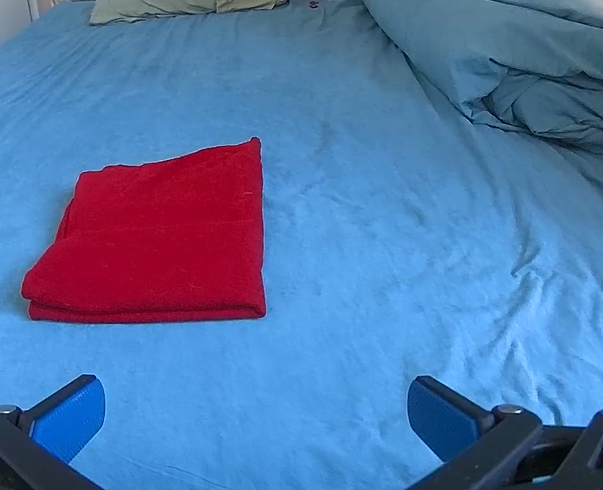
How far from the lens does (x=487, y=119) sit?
73.4 centimetres

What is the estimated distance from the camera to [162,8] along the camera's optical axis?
137.2 centimetres

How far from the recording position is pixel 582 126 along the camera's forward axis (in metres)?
0.67

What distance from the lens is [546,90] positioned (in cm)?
67.0

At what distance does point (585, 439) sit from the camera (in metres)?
0.07

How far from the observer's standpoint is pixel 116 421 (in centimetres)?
32.9

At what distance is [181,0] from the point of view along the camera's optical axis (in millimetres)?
1374

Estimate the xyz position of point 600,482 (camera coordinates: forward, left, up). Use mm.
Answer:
(58, -49, -36)

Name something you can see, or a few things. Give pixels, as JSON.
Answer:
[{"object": "blue bedsheet", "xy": [373, 192]}, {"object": "red cloth", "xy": [155, 231]}]

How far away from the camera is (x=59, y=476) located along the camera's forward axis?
62 mm
